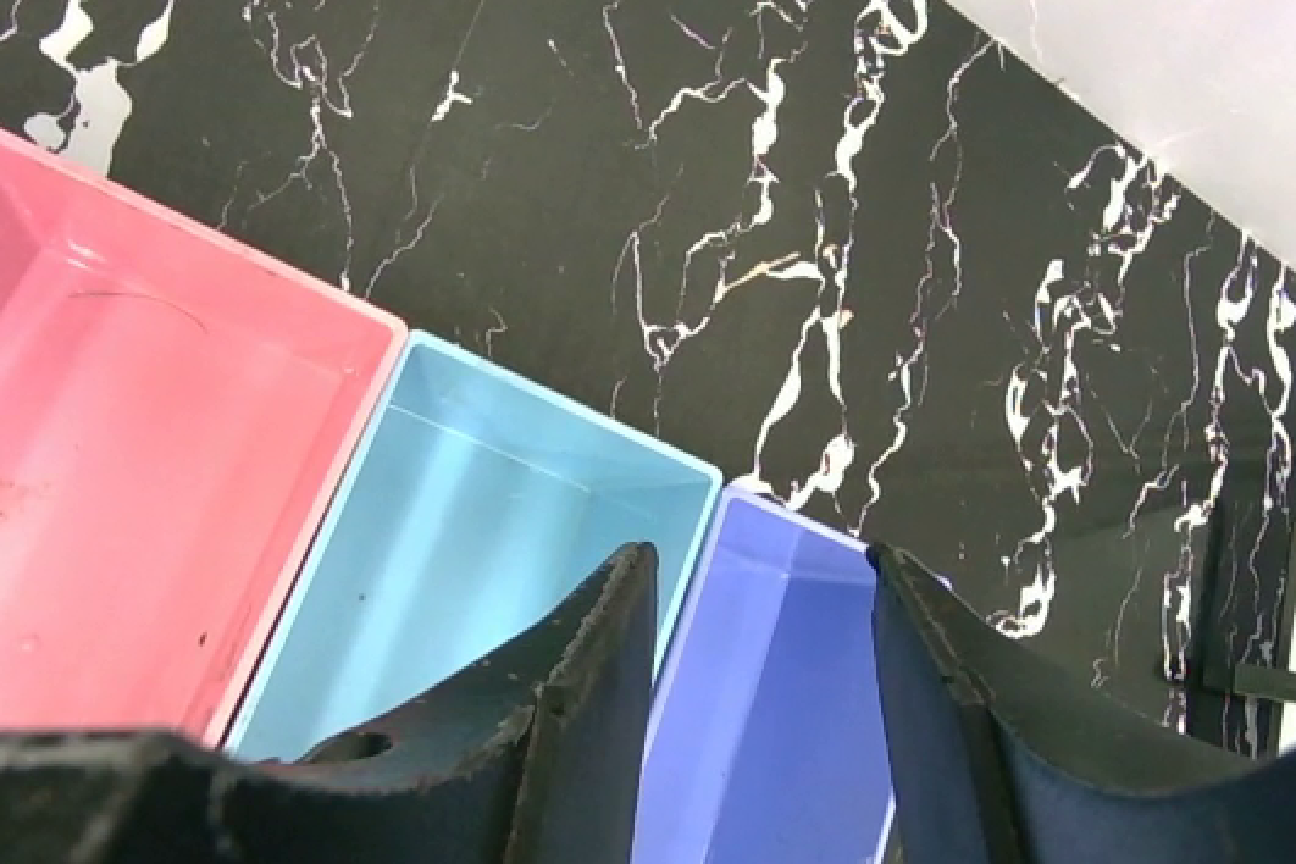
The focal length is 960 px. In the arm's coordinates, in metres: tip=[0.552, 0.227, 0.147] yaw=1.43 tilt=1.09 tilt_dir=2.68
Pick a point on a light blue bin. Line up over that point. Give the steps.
Light blue bin: pixel (486, 494)
Where the gripper would land: (518, 570)
Error right in the image ≈ -0.010 m
Error up in the image ≈ 0.021 m
Image right, in the arm's axes = (cos(yaw), sin(yaw)) = (cos(1.43), sin(1.43)) = (0.140, 0.990)
Image up, in the arm's axes = (-sin(yaw), cos(yaw)) = (-0.990, 0.140)
Move = error right × image right + error up × image up = -0.010 × (0.140, 0.990) + 0.021 × (-0.990, 0.140) = (-0.022, -0.007) m
Goal = tip + move = (0.552, 0.227) + (-0.022, -0.007) = (0.530, 0.220) m
Length of the move = √((-0.022)² + (-0.007)²) = 0.023 m
Lined up before moving (within 0.02 m)? 0.023 ≥ 0.02, so no
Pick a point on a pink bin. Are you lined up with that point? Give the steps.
Pink bin: pixel (179, 386)
Where the gripper would land: (518, 570)
Error right in the image ≈ -0.082 m
Error up in the image ≈ 0.042 m
Image right, in the arm's axes = (cos(yaw), sin(yaw)) = (cos(1.43), sin(1.43)) = (0.140, 0.990)
Image up, in the arm's axes = (-sin(yaw), cos(yaw)) = (-0.990, 0.140)
Move = error right × image right + error up × image up = -0.082 × (0.140, 0.990) + 0.042 × (-0.990, 0.140) = (-0.053, -0.075) m
Goal = tip + move = (0.552, 0.227) + (-0.053, -0.075) = (0.499, 0.152) m
Length of the move = √((-0.053)² + (-0.075)²) = 0.092 m
Lined up (within 0.02 m)? 0.092 ≥ 0.02, so no
